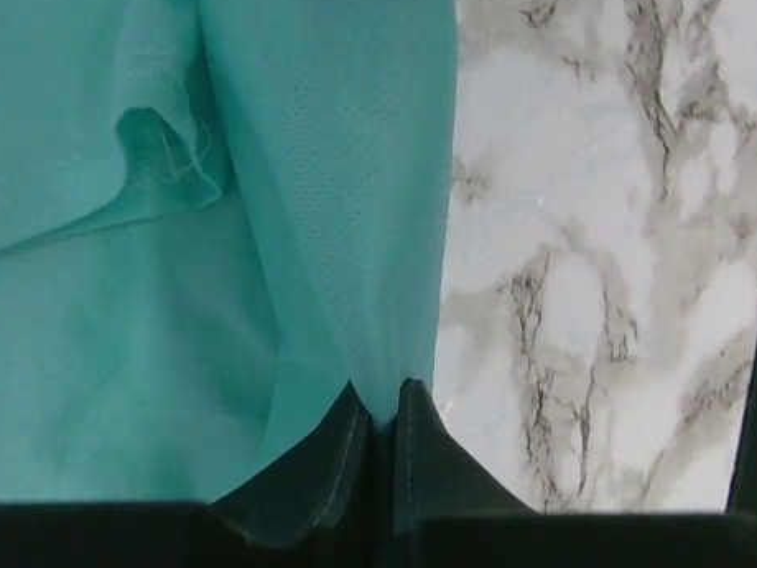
Question: I need to center on the fabric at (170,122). Shift left or right?
Answer: left

Question: What distance along the pointing axis separates the jaws from the fabric? Give it in mm.
Answer: 58

